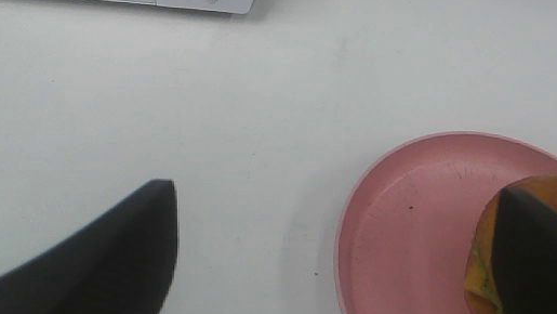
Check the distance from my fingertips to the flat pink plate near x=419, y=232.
279 mm

